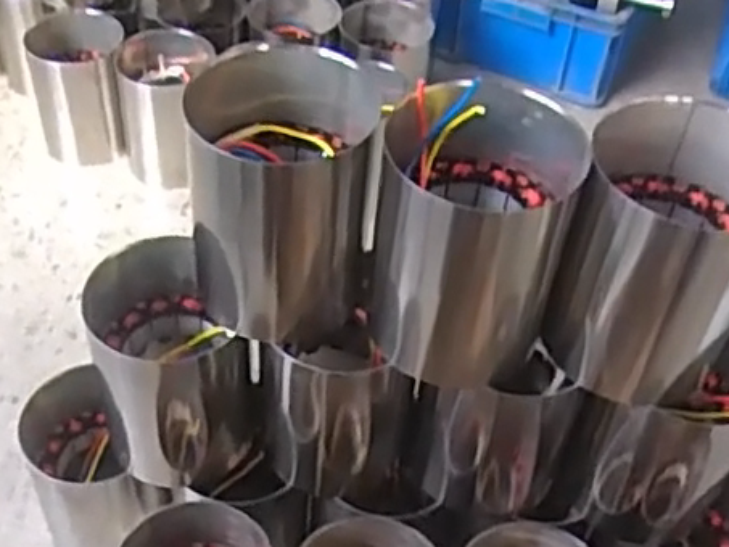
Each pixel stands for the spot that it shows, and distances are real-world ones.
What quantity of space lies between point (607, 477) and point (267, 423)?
265 millimetres

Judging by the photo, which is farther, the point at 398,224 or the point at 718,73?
the point at 718,73

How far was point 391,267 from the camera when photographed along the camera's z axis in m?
0.63

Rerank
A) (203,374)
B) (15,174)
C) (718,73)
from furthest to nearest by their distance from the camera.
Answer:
(718,73), (15,174), (203,374)

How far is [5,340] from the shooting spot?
3.396 ft

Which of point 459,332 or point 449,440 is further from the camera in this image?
point 449,440

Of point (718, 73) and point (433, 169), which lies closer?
point (433, 169)

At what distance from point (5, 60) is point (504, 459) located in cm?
93.7

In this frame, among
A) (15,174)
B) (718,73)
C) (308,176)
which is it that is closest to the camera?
(308,176)

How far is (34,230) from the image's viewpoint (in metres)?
1.15

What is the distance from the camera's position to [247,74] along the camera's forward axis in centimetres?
62.0

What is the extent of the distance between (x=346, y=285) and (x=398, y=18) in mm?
713

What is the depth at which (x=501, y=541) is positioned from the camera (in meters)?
0.79

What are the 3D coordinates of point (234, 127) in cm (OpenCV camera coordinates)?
(-8.8, -9.8, 65.4)

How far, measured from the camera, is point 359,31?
129.7 centimetres

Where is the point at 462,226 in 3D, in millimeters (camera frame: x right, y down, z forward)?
(59, -28, 586)

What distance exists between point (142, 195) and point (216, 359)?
53.1 centimetres

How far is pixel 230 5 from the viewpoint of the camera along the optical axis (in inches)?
49.80

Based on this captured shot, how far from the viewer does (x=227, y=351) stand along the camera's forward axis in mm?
715

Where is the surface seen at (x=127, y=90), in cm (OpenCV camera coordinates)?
(-29.1, -22.5, 118.8)

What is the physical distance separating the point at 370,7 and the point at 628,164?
2.351 feet

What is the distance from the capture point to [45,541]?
0.88 m

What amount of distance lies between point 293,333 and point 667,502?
0.31 metres
